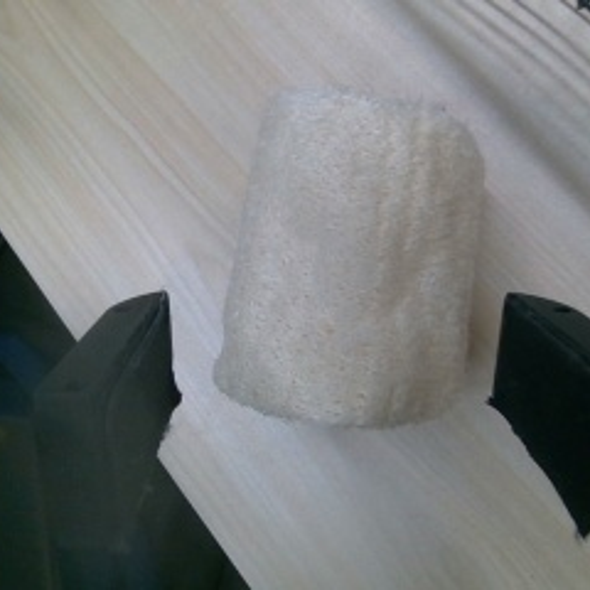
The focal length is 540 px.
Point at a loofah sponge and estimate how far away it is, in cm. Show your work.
Location: (350, 281)
Endpoints: (330, 424), (384, 102)
Size in the image = √((384 − 330)² + (424 − 102)²) = 326 px
True size ≈ 7.4 cm
Depth = focal length × true size / size in the image = 540 × 7.4 / 326 = 12.3 cm
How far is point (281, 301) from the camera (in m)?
0.13
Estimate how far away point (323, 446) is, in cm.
18.9
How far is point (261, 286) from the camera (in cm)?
12.9
